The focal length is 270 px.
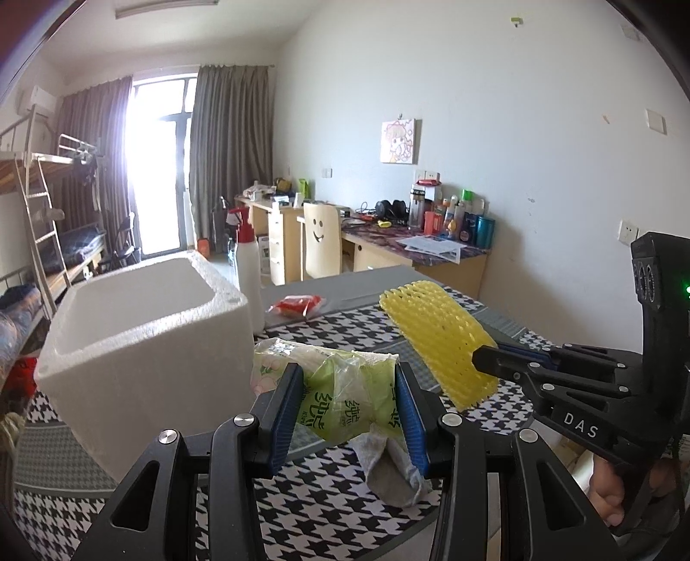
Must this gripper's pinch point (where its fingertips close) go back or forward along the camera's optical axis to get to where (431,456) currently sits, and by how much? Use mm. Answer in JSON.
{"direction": "back", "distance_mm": 64}

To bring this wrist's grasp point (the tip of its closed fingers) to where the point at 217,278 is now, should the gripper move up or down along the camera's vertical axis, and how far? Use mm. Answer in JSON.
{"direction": "up", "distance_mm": 53}

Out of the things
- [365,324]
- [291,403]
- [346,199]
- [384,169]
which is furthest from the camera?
[346,199]

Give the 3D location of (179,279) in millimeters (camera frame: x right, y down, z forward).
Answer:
(-190, -24, 258)

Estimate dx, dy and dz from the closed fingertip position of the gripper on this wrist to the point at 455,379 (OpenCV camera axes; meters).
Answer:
(0.074, 0.019, 0.035)

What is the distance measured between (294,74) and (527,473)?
3669 millimetres

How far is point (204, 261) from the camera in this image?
242mm

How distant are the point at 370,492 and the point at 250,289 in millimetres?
312

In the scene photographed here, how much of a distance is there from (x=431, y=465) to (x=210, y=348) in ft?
0.490

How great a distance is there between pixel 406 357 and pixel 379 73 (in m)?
1.974

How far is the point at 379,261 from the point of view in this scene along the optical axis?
39.48 inches

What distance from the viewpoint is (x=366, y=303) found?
53.5 cm

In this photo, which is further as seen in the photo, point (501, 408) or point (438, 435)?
point (501, 408)

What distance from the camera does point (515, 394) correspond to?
0.306m

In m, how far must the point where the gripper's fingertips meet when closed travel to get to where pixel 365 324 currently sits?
0.332

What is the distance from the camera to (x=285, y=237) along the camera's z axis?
1.845m

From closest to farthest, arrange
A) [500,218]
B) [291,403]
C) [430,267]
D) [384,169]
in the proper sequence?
[291,403], [430,267], [500,218], [384,169]

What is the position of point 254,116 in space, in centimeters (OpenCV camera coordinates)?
(-129.8, -257.6, 289.9)

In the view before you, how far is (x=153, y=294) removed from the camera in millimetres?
241

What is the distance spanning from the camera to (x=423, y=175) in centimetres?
137.6

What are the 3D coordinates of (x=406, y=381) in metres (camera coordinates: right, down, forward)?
(0.024, 0.032, 0.101)

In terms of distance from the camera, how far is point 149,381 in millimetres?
129

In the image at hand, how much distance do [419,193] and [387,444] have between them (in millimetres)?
1243

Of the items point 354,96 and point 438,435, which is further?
point 354,96

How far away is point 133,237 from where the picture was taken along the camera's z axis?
2.649 meters

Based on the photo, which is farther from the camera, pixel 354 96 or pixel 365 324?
pixel 354 96

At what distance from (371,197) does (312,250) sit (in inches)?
27.81
